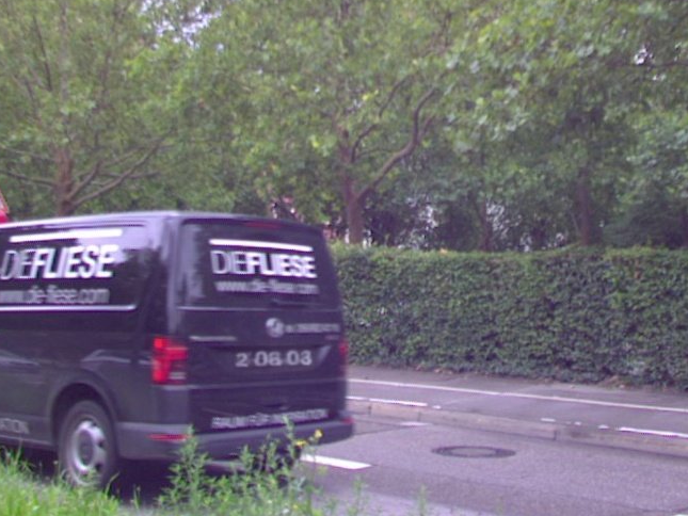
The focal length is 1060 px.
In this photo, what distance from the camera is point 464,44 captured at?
1662cm

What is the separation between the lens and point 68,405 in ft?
24.2

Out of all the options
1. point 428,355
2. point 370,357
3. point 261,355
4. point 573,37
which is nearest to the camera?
point 261,355

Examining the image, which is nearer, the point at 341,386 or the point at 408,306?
the point at 341,386

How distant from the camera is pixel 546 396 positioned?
1357 cm

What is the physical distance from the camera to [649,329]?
550 inches

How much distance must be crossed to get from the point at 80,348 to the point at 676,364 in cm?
891

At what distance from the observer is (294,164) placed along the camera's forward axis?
20537mm

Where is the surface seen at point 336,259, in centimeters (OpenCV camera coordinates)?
(-4, 1, 668)

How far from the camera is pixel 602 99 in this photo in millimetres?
14165

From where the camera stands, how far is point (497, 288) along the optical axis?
16.1 metres

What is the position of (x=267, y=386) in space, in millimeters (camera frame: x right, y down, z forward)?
(-445, 735, 6292)

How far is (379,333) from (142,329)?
152 centimetres

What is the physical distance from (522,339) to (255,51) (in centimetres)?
1110

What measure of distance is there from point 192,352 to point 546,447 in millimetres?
5044

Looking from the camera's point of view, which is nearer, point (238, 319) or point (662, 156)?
point (238, 319)

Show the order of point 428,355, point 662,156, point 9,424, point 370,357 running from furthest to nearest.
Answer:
point 662,156, point 9,424, point 428,355, point 370,357

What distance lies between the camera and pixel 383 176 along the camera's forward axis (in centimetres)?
2239

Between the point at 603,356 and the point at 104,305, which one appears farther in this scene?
the point at 603,356

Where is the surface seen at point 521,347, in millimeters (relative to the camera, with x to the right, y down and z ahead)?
(2623, 1273, 15555)

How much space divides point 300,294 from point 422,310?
1204mm

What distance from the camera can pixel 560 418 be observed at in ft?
37.9

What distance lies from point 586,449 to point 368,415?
14.6 ft
